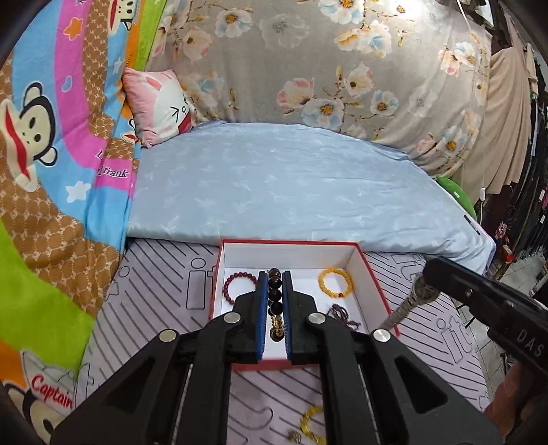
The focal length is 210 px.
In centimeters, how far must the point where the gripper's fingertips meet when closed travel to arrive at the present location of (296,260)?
22.8

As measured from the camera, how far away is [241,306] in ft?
0.301

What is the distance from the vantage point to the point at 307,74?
0.814 m

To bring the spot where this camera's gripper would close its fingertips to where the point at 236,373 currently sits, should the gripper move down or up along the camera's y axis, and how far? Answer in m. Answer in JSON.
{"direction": "down", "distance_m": 0.154}

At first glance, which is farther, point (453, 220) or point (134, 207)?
point (453, 220)

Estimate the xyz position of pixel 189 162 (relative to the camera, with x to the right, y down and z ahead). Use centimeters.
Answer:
(-25.4, -18.1, 58.3)

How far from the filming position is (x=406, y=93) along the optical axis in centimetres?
80.9

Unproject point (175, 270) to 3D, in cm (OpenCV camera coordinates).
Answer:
(-16.8, 8.2, 32.5)

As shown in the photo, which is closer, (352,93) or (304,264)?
(304,264)

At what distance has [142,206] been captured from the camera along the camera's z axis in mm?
388

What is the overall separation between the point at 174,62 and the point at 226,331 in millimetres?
1157

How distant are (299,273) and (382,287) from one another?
16.4cm

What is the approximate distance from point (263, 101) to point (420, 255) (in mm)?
939

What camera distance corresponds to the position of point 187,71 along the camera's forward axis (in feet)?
2.524

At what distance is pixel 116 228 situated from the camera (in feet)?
1.065

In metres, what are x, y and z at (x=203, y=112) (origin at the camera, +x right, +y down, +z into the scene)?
(-0.360, -0.563, 0.936)

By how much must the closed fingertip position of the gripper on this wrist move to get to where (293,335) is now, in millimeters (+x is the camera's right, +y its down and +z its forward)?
(7, 8, -59)

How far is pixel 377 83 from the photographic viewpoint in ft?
2.635

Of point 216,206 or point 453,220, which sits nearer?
point 216,206

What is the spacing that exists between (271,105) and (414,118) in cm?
79.7

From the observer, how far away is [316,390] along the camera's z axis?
20.0 cm

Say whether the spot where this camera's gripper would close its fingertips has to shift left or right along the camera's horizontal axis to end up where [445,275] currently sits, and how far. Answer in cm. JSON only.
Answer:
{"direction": "right", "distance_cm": 10.8}

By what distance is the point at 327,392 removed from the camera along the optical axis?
4.7 cm

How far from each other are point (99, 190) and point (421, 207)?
93.4 cm

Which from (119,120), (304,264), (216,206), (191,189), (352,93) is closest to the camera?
(304,264)

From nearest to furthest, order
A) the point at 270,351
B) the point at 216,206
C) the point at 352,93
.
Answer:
the point at 270,351
the point at 216,206
the point at 352,93

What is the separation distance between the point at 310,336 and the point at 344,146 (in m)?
1.005
